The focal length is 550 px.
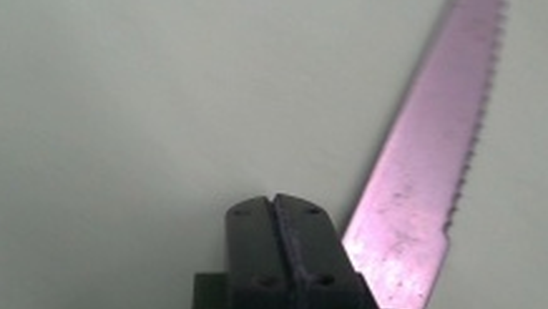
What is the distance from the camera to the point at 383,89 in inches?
4.67

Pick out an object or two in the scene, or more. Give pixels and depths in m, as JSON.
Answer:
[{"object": "serrated knife", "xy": [428, 149], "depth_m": 0.117}]

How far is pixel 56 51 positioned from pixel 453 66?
0.274ft

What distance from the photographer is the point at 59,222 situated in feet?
0.355

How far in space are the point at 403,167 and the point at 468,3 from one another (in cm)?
3.8

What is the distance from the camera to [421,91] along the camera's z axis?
0.390 feet

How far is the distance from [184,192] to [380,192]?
0.040 meters

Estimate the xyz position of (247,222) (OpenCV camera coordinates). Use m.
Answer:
(-0.004, 0.011, 0.087)

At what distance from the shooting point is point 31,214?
0.354 feet

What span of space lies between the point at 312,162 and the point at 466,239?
35 millimetres

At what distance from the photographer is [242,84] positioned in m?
0.116

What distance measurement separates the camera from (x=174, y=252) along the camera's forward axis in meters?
0.109

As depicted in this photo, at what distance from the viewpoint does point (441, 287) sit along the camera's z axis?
0.367 feet

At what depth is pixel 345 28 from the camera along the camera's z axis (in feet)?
0.395

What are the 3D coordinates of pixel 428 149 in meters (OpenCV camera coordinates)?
(0.031, -0.001, 0.117)
